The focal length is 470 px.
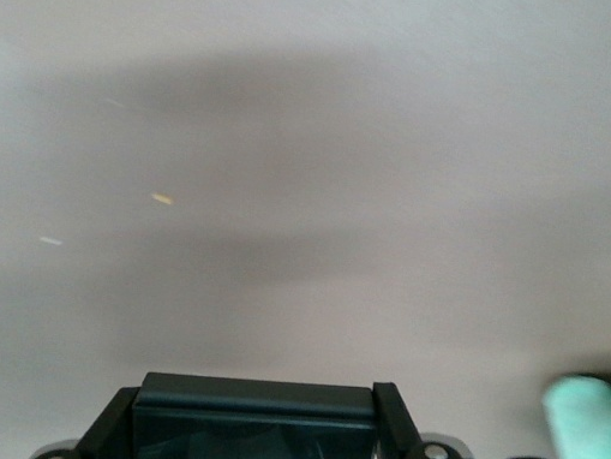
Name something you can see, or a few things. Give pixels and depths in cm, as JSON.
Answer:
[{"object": "phone", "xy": [252, 458], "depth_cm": 12.9}]

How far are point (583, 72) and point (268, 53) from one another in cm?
16.7

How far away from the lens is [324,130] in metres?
0.264

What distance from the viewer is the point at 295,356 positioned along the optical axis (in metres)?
0.321

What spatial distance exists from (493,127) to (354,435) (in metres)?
0.196

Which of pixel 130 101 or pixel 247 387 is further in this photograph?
pixel 130 101

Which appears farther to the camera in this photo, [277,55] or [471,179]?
[471,179]

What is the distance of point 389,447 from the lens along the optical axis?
126mm

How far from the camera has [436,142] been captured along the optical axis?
0.264 metres

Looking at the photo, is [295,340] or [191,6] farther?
[295,340]

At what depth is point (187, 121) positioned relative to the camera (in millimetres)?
265

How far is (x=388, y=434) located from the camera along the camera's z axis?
12.7 cm

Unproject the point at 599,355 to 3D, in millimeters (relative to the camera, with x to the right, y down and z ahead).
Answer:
(194, 83, 311)

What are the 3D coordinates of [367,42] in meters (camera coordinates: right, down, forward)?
(0.033, -0.099, 0.247)

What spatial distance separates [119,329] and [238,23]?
0.216m

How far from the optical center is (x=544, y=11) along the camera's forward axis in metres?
0.238

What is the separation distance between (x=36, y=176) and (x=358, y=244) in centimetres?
20.4

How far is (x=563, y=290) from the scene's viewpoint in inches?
11.61
